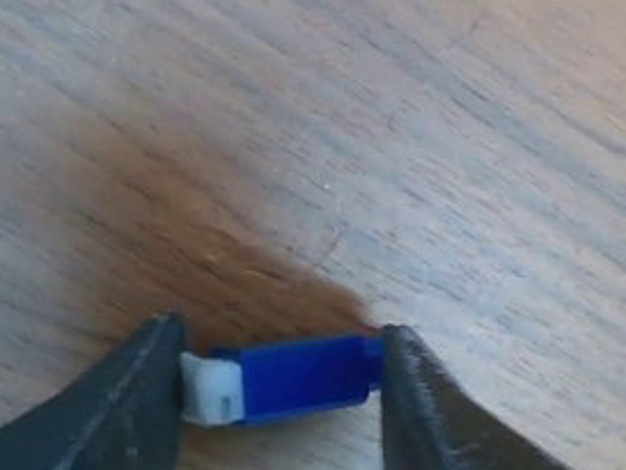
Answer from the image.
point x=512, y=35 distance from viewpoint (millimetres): 161
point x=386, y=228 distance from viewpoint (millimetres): 161
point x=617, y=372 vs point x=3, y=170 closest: point x=3, y=170
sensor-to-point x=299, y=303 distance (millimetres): 160
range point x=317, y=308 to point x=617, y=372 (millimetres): 61
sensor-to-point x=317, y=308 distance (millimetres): 160
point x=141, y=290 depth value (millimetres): 155
